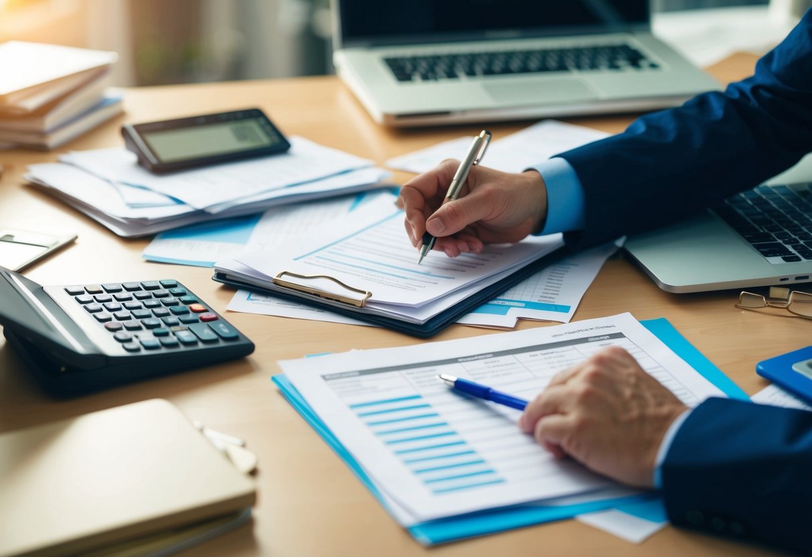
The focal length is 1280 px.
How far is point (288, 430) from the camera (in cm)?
78.0
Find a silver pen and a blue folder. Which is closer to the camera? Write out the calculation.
Silver pen: at (460, 180), depth ≈ 97.8 cm
Blue folder: at (525, 510), depth ≈ 72.3 cm
Depths: 72.3 < 97.8
Closer to the camera: blue folder
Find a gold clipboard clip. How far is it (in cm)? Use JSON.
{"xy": [322, 292], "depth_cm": 90.7}
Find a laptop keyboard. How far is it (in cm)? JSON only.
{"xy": [518, 63], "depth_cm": 135.6}
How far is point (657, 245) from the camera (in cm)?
99.5
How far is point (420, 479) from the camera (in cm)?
73.4
